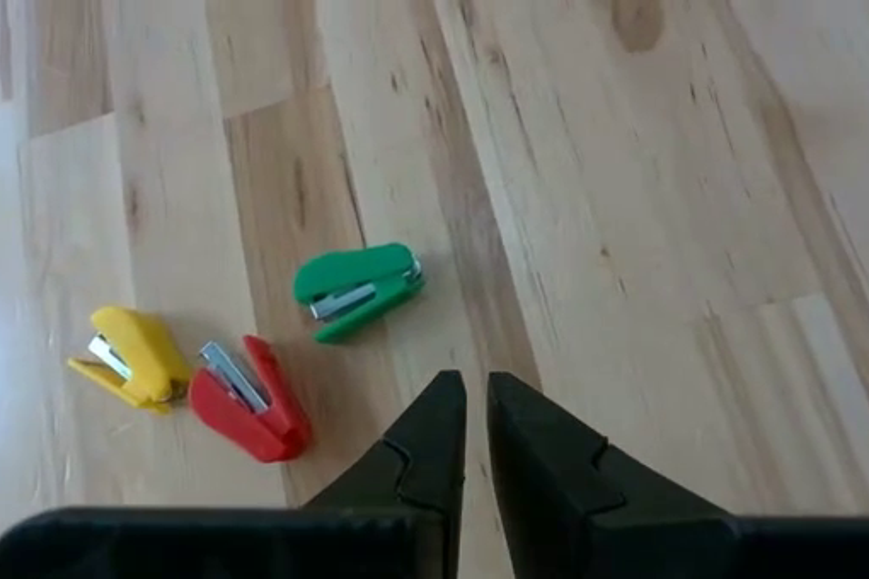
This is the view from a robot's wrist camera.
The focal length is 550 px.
**Question:** Swinging the camera to the left, is the yellow stapler lost from view earlier or later than the middle of the current shot?
**Answer:** later

**Question:** Pushing the yellow stapler leftward: does that bring it nearer the image centre?
**Answer:** no

